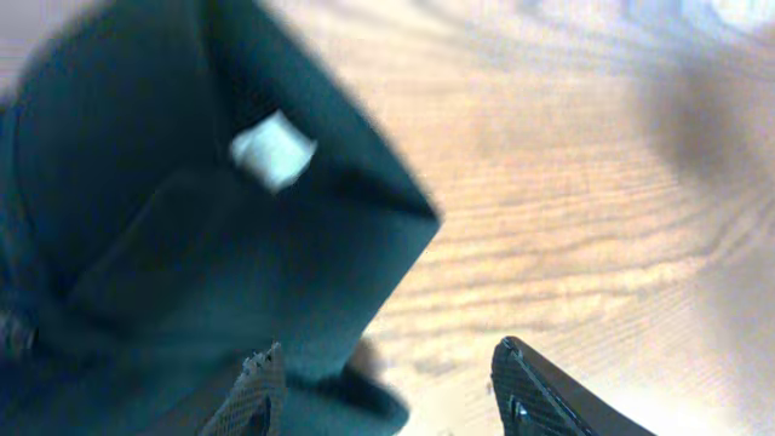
Rotating the image by a full turn, which half holds the black T-shirt at [182, 218], left or right? left
On a round trip from its current spot to the small white label at [273, 153] and back, does the gripper's outbound leg head left in the camera view? yes
For someone being photographed and looking back at this camera, is the black T-shirt at [182, 218] on their left or right? right
